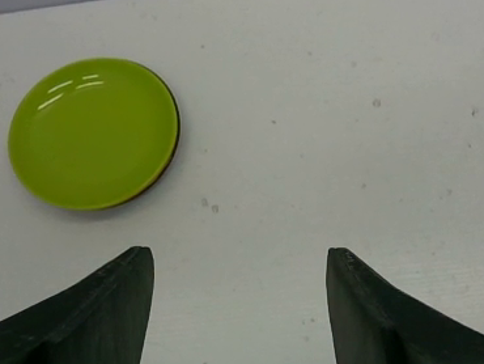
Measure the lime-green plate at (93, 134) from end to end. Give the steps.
Real span ≈ 15.2 cm
Opposite edges: (8, 134), (178, 134)
Span in the image = 178 − 8 = 170 px
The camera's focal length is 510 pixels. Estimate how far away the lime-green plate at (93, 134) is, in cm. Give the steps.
Depth = focal length × real span / span in the image = 510 × 15.2 / 170 = 45.6 cm
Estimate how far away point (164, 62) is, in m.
0.501
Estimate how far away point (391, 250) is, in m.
0.434
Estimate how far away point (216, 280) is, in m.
0.434
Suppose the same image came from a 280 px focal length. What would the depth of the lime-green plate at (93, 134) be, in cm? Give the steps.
Depth = focal length × real span / span in the image = 280 × 15.2 / 170 = 25.0 cm
